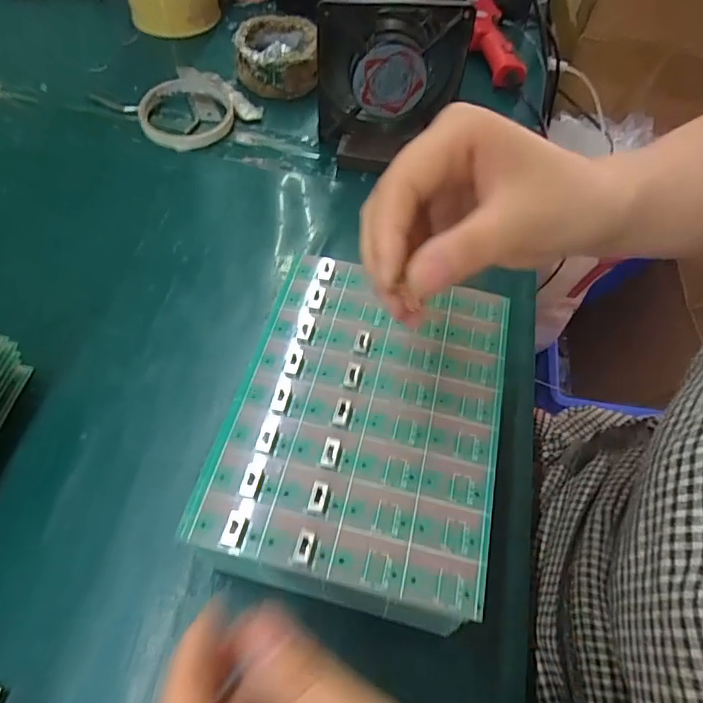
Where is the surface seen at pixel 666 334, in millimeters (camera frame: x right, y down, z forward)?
(586, -31, 951)

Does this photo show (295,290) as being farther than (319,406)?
Yes

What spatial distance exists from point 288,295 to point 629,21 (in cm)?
81.0

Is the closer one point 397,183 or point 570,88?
point 397,183

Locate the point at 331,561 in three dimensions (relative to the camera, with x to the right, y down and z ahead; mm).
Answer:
(-8, 86, 210)

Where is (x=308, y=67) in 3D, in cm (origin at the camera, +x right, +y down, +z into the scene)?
(-4.0, -26.8, 48.2)

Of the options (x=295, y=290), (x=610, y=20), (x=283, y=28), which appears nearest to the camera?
(x=295, y=290)

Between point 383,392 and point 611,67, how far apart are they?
82.3 centimetres

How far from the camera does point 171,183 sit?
427mm

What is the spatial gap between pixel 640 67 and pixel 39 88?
84.4cm

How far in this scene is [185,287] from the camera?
0.376 m

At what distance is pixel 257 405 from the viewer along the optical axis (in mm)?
248

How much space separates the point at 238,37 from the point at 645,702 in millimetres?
570

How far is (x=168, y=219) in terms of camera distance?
1.333 feet

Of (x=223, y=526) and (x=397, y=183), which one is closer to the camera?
(x=397, y=183)

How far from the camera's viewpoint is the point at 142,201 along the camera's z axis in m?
0.413

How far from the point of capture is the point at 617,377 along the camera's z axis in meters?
0.993

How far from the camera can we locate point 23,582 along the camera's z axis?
26.3 centimetres

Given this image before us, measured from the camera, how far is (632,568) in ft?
0.700

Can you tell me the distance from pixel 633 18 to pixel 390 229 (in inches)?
33.26

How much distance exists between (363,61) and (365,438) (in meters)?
0.316

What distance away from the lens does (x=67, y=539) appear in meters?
0.276

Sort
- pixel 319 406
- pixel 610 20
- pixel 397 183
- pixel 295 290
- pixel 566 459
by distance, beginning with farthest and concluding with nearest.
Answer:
pixel 610 20, pixel 566 459, pixel 295 290, pixel 319 406, pixel 397 183
